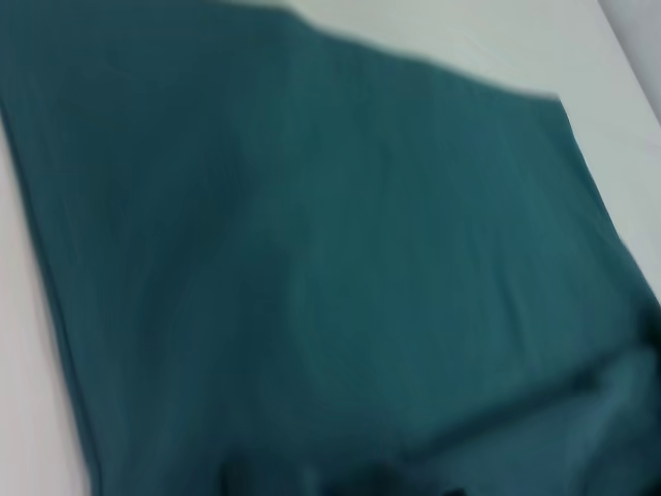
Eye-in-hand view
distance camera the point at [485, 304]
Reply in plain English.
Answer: In camera coordinates, the point at [485, 304] has a depth of 40.4 cm.
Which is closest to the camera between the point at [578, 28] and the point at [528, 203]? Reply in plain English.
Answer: Weighing the point at [578, 28] against the point at [528, 203] for camera distance, the nearer is the point at [528, 203].
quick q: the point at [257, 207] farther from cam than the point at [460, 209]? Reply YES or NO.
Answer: NO
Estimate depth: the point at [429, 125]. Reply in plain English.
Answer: The point at [429, 125] sits 45.6 cm from the camera.
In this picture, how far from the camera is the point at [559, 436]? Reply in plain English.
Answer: The picture puts the point at [559, 436] at a depth of 39.1 cm.
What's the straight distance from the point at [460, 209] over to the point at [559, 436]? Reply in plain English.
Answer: The direct distance between the point at [460, 209] and the point at [559, 436] works out to 15.8 cm.
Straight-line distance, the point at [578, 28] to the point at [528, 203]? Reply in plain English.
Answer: Going straight from the point at [578, 28] to the point at [528, 203] covers 44.3 cm.
